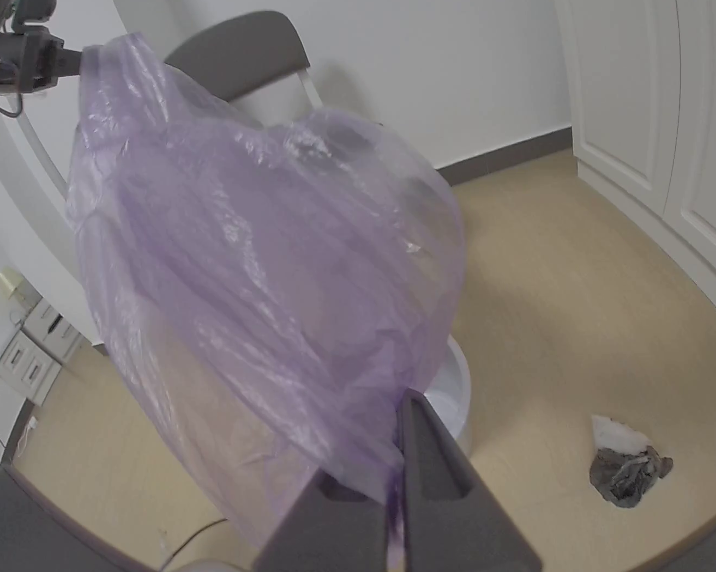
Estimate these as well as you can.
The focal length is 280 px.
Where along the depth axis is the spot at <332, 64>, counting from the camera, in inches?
28.6 inches

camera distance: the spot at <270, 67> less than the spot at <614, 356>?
no

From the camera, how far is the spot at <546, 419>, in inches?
15.7 inches

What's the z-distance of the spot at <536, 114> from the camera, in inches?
30.5 inches

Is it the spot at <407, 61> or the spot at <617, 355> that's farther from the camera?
the spot at <407, 61>

